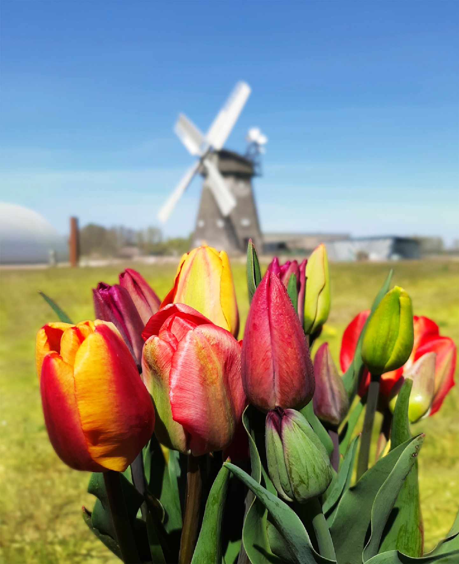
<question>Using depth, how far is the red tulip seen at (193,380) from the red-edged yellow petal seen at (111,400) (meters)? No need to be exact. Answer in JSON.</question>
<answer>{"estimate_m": 0.03}</answer>
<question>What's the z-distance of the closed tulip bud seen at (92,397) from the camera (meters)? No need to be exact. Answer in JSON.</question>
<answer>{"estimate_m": 0.31}</answer>
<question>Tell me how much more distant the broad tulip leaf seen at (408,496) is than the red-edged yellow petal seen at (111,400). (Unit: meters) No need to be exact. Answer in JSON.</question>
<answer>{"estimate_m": 0.06}</answer>
